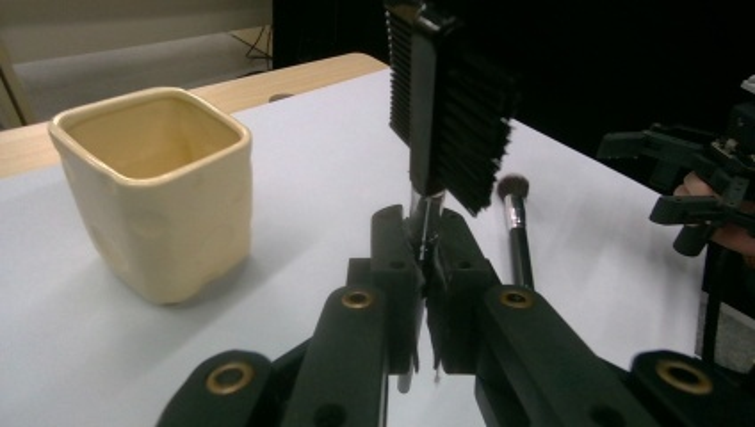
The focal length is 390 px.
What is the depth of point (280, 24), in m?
1.31
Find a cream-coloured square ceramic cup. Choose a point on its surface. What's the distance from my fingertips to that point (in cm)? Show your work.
Where the fingertips would meet: at (411, 239), depth: about 11.4 cm
Cream-coloured square ceramic cup: at (155, 152), depth: about 26.2 cm
Forward = object depth - fingertip depth = 26.2 - 11.4 = 14.8 cm
Right of the fingertips: about -16.1 cm
Down from the fingertips: about -4.9 cm
Straight-line distance = sqrt(forward^2 + right^2 + down^2) = sqrt(14.8^2 + (-16.1)^2 + (-4.9)^2) = 22.4 cm
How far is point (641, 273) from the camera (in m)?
0.39
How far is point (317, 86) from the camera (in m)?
0.57
